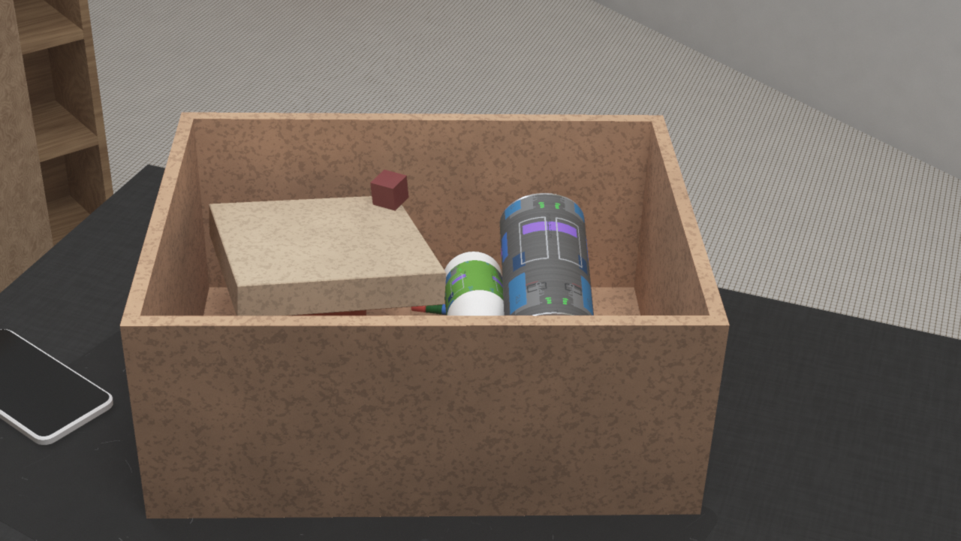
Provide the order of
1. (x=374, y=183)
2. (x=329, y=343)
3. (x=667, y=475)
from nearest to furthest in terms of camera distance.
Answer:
(x=329, y=343), (x=667, y=475), (x=374, y=183)

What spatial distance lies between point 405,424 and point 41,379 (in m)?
0.337

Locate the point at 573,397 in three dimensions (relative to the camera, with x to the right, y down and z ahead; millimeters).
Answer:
(63, 87, 975)

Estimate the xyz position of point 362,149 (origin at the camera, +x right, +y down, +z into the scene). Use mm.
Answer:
(-99, -101, 1189)

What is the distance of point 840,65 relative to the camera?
3.526m

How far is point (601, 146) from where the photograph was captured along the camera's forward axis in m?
1.197

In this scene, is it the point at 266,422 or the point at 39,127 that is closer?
the point at 266,422

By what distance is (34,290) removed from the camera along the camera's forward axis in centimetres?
125.3

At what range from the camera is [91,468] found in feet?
3.487

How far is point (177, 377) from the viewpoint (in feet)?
3.121

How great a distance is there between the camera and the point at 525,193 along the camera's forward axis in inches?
48.00

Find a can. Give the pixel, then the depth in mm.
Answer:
[545, 258], 1045 mm

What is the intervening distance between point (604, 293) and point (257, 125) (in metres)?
0.339

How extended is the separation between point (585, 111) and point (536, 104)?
127mm

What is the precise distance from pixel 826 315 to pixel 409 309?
0.367 m

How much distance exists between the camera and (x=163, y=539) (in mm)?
1004

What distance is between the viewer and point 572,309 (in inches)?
40.14

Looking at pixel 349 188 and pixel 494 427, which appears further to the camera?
pixel 349 188
